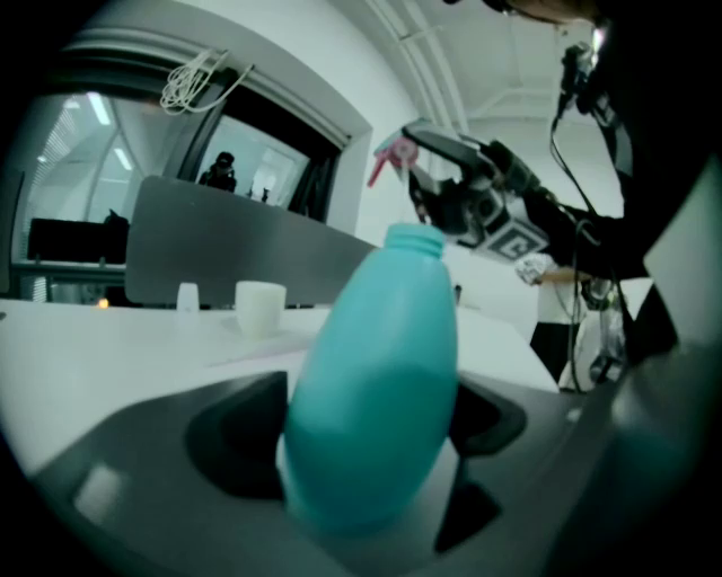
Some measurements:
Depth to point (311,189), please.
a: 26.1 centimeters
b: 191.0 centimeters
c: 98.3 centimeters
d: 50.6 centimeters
c
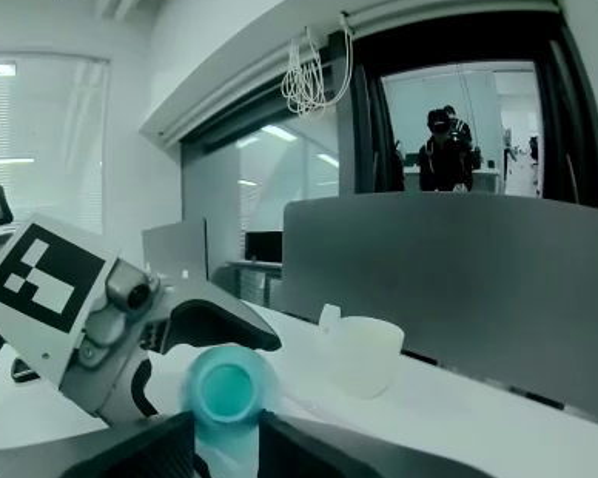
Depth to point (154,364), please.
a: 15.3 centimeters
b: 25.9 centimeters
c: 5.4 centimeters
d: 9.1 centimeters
b
